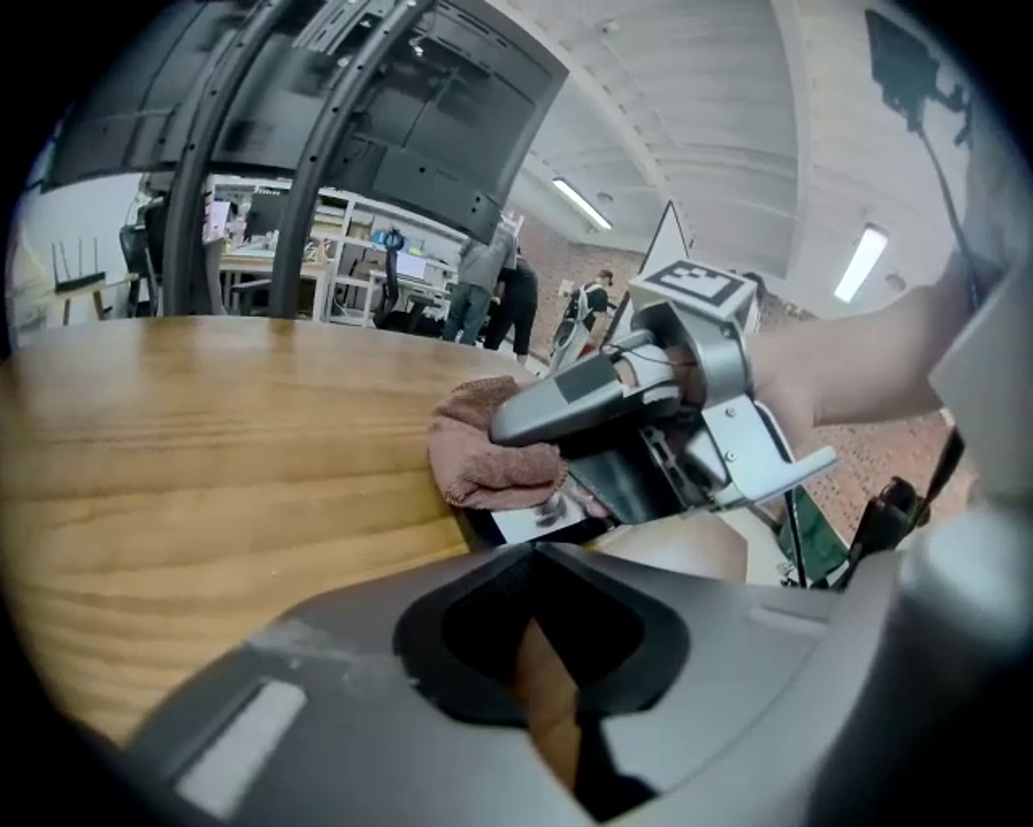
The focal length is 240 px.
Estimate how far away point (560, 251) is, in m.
3.840
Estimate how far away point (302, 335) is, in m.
0.265
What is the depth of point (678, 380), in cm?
11.2
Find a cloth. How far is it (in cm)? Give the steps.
Pixel: (493, 453)
Edges: (451, 391), (520, 508)
Size in pixels = √((520 − 451)² + (508 − 391)²) = 136 px
Physical size ≈ 8.0 cm
Depth = focal length × physical size / size in pixels = 240 × 8.0 / 136 = 14.1 cm
